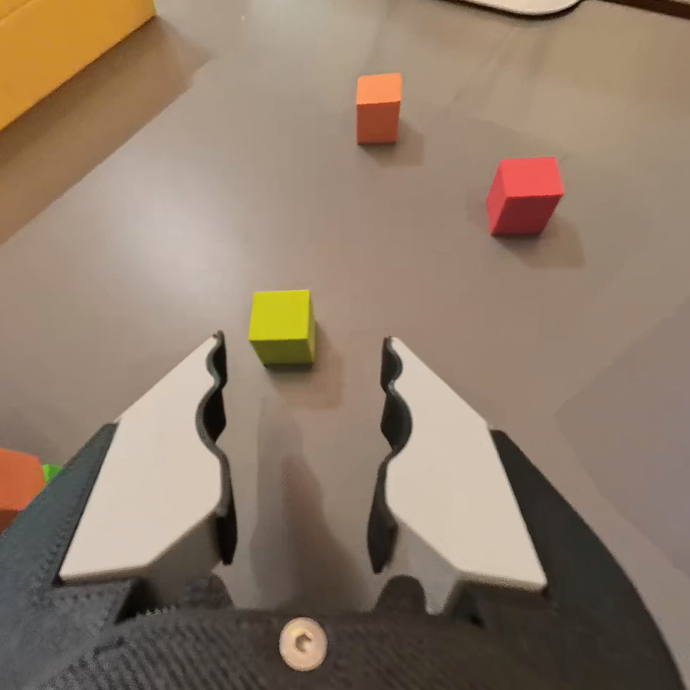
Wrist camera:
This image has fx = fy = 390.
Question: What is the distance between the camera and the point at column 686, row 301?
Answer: I'd say 19.6 cm.

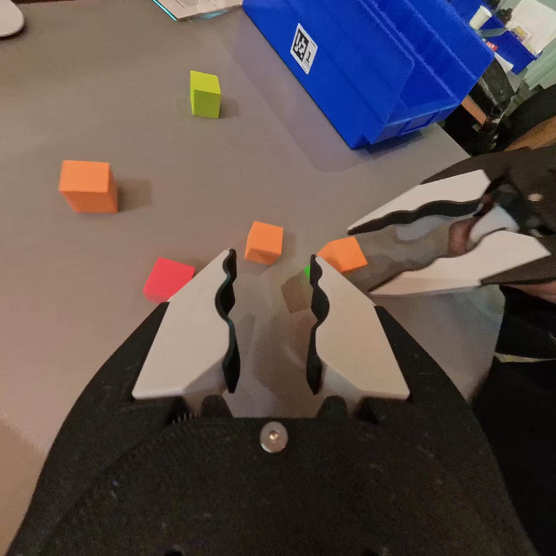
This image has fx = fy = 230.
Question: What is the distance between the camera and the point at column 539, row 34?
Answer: I'd say 150.6 cm.

